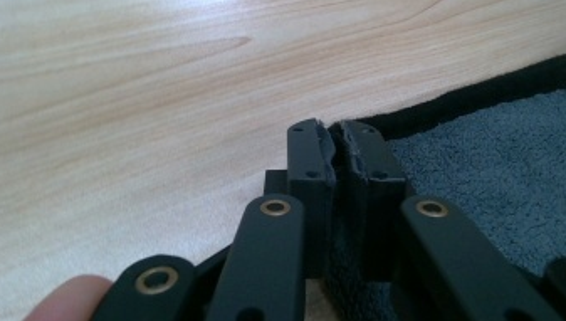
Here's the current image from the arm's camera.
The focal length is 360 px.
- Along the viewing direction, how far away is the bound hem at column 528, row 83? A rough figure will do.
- about 14 cm
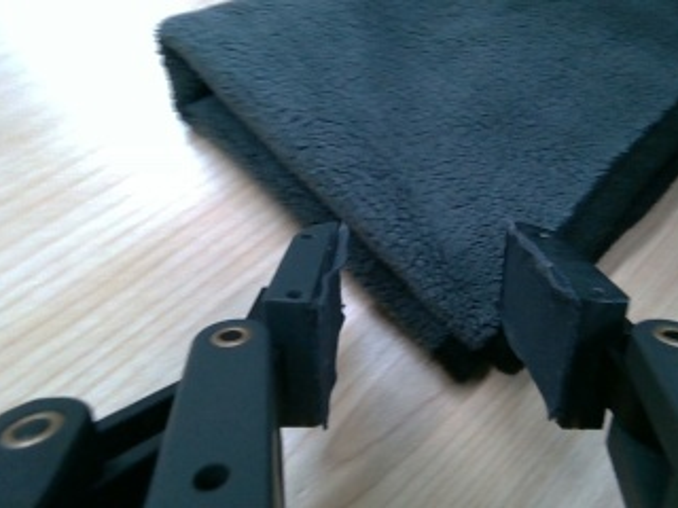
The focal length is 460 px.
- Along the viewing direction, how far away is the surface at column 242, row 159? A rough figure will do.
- about 15 cm
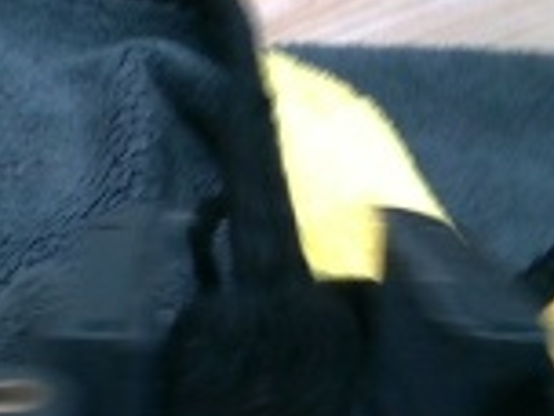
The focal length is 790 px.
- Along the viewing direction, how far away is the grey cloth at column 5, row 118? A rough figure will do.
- about 16 cm
